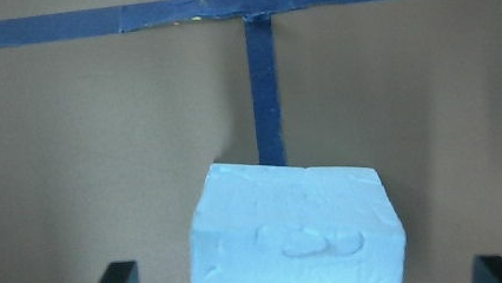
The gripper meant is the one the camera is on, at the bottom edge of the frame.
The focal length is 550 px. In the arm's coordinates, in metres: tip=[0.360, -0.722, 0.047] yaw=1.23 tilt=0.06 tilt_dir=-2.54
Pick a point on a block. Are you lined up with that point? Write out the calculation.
Block: pixel (297, 247)
Spot straight below the gripper: (301, 270)
Offset right in the image ≈ -0.002 m
Offset up in the image ≈ 0.013 m
Image right, in the arm's axes = (cos(yaw), sin(yaw)) = (cos(1.23), sin(1.23)) = (0.334, 0.942)
Image up, in the arm's axes = (-sin(yaw), cos(yaw)) = (-0.942, 0.334)
Move = offset right × image right + offset up × image up = -0.002 × (0.334, 0.942) + 0.013 × (-0.942, 0.334) = (-0.013, 0.002) m
Goal = tip + move = (0.360, -0.722) + (-0.013, 0.002) = (0.347, -0.720) m
Length of the move = √((-0.013)² + 0.002²) = 0.013 m
Lined up (within 0.02 m)? 0.013 < 0.02, so yes
